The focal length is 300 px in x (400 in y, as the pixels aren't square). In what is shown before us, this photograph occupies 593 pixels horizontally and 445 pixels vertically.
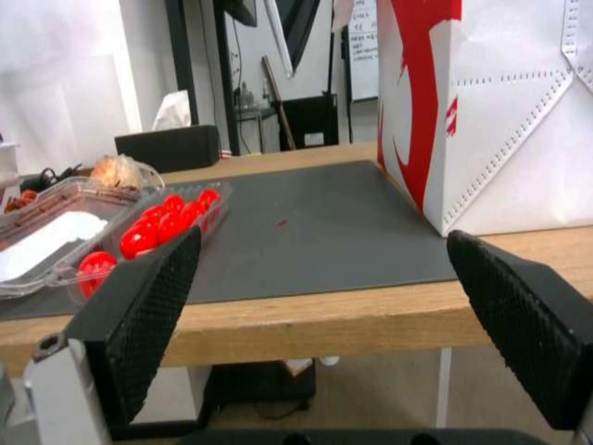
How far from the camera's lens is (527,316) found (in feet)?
0.262

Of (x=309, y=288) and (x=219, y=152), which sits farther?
(x=219, y=152)

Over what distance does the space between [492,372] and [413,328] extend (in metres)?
1.312

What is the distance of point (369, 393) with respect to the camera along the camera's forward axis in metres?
1.179

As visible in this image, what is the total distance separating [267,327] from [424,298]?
9.9 centimetres

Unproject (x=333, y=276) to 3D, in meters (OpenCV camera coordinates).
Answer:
(0.026, 0.030, 0.223)

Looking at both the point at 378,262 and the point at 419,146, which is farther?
the point at 419,146

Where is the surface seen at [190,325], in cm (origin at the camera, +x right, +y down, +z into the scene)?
(-7.0, 5.0, 19.4)

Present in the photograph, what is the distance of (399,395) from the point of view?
3.792 ft

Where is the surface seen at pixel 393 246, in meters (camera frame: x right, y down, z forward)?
(0.080, 0.015, 0.251)

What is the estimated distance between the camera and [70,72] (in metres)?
0.756

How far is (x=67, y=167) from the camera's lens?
33.75 inches

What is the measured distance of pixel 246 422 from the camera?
1.119 meters

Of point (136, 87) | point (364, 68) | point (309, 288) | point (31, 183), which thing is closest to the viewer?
point (309, 288)

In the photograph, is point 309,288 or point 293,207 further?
point 293,207

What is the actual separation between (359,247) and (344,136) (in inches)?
102.49

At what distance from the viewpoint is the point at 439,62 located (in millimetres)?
237

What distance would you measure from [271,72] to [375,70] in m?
0.865

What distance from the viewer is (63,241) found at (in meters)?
0.290

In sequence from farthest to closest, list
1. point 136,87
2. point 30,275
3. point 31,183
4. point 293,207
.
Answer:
point 136,87 > point 31,183 > point 293,207 > point 30,275

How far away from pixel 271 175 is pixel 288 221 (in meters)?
0.239

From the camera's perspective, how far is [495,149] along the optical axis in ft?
0.768
